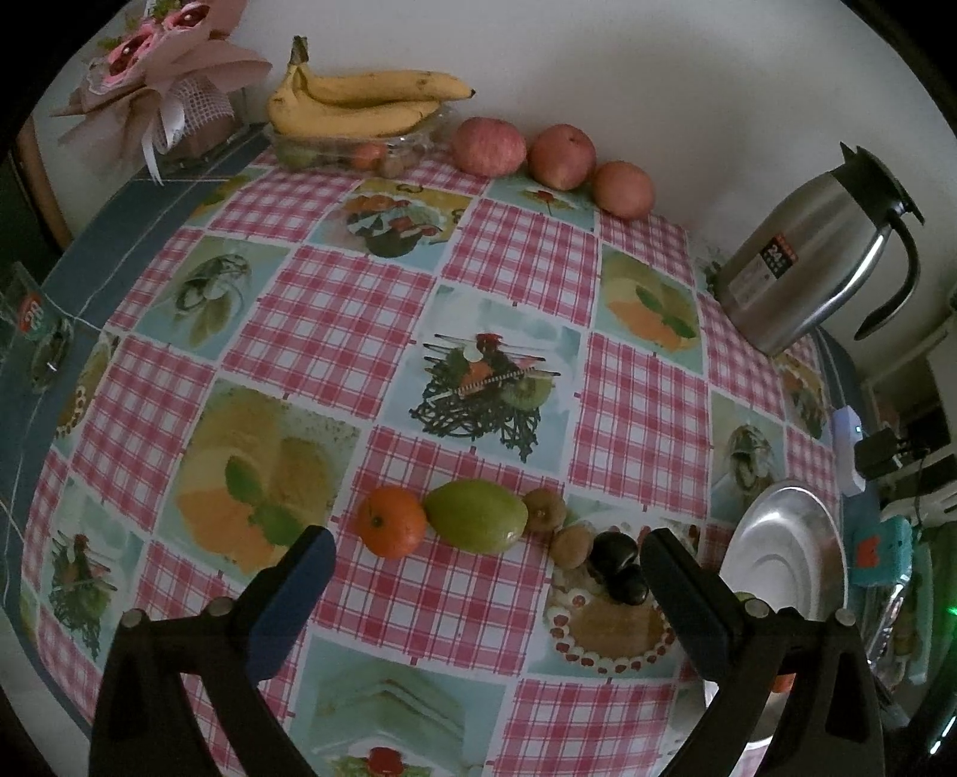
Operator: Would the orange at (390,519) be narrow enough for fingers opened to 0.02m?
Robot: No.
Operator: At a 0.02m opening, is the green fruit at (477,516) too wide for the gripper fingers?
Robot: Yes.
